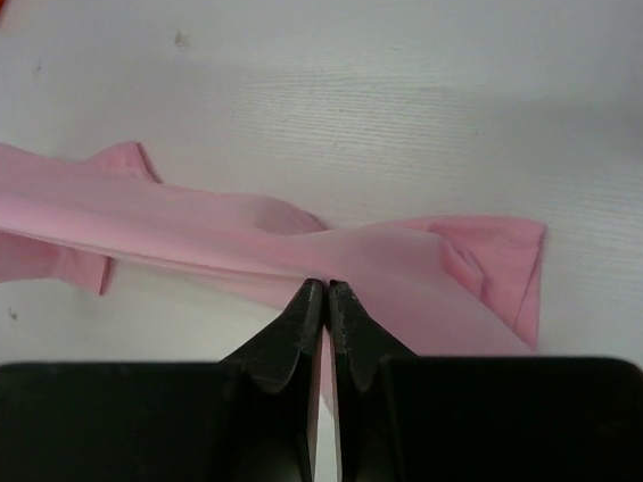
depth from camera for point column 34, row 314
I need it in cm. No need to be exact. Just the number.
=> 48
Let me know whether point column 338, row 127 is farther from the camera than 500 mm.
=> nope
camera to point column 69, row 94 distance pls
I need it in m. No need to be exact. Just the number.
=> 0.45
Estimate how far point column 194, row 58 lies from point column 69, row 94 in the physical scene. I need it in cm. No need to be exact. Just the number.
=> 16
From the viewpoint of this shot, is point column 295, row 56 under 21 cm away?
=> nope
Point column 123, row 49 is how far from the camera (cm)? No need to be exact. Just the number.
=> 42
